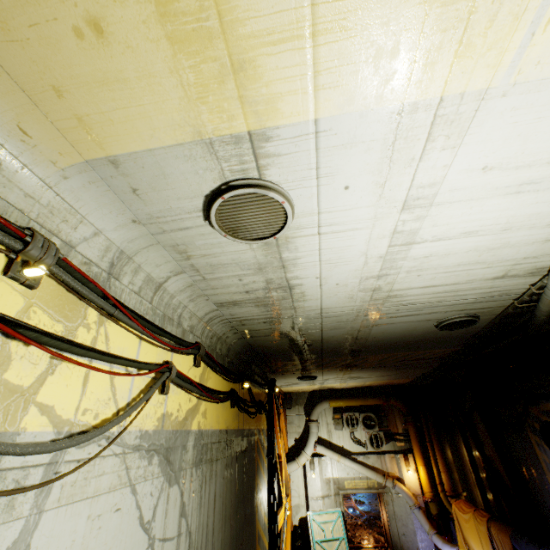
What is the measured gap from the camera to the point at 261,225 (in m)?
2.75

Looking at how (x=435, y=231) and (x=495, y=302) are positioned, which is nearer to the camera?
(x=435, y=231)

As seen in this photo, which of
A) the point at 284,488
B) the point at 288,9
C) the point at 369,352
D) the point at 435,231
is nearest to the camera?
the point at 288,9

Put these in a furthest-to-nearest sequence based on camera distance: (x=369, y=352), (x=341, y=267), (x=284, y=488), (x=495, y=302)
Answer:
1. (x=284, y=488)
2. (x=369, y=352)
3. (x=495, y=302)
4. (x=341, y=267)

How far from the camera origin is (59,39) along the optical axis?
145 cm

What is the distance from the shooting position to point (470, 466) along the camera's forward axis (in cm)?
1169

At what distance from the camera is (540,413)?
7.94 m

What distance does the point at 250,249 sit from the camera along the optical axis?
10.5ft

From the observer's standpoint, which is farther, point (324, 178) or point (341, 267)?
point (341, 267)

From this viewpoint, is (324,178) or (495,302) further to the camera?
(495,302)

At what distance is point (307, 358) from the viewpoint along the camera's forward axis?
330 inches

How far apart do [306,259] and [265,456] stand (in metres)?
8.11

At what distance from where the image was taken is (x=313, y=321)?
5492 millimetres

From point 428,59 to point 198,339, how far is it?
451cm

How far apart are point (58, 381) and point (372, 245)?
3247mm

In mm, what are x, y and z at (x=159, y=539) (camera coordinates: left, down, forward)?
(1290, 2949, 3068)

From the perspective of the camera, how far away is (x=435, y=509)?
39.1 ft

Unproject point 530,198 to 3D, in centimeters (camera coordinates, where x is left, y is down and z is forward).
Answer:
(-250, -74, 269)

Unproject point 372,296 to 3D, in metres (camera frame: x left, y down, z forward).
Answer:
(-1.61, 0.35, 4.53)

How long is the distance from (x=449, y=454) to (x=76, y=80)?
17083 mm

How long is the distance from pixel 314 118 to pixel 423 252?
2.35 meters

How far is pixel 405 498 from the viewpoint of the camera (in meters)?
12.2

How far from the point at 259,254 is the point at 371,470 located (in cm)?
1430
